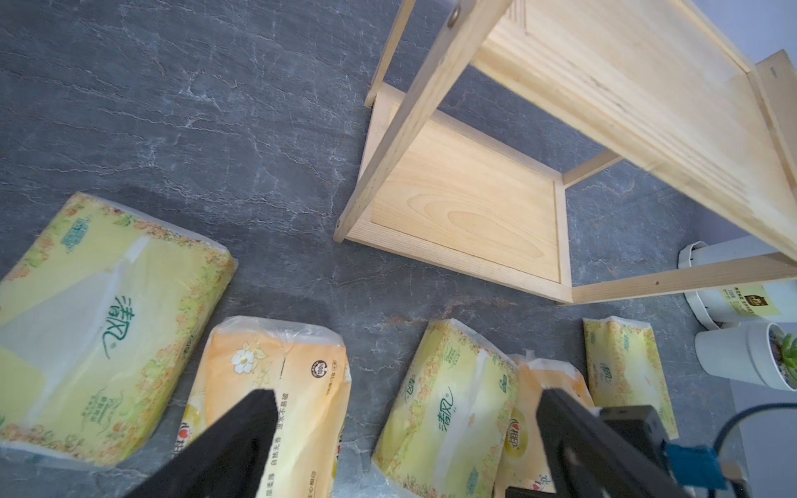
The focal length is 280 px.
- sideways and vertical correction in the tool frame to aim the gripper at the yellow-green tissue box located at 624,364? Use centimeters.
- 26.3 cm right, 17.8 cm down
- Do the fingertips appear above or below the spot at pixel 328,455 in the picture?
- above
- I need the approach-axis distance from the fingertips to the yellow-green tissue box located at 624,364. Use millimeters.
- approximately 173 mm
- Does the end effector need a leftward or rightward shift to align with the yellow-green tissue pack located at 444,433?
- right
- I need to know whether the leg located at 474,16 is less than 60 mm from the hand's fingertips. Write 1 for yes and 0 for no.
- 0
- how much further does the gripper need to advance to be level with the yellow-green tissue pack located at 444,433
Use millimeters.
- approximately 77 mm
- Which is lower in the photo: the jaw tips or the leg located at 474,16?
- the jaw tips
